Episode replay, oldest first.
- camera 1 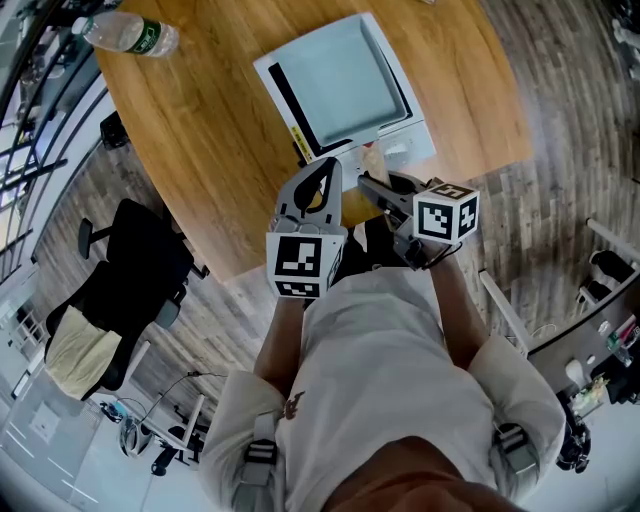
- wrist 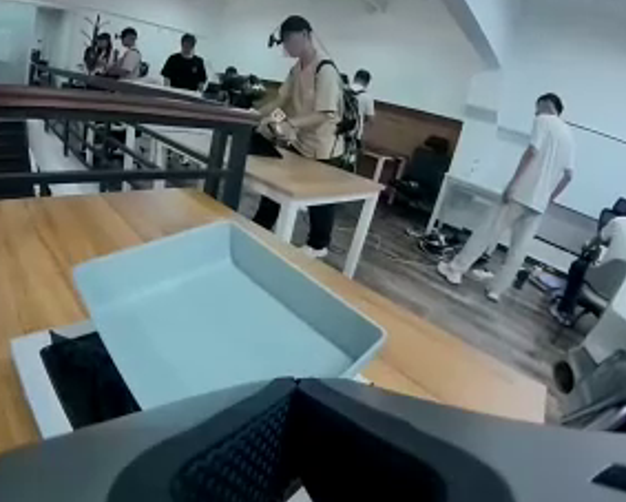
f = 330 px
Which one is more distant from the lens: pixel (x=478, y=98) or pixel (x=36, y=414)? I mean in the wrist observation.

pixel (x=478, y=98)

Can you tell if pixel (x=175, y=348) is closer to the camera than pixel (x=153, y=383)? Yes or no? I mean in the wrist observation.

no

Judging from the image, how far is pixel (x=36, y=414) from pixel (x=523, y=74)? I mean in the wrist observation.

176.7 inches

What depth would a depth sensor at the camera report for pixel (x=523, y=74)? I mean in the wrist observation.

125.1 inches

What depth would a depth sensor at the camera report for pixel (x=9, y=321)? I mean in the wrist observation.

12.5 inches

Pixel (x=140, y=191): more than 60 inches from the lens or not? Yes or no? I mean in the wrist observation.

no

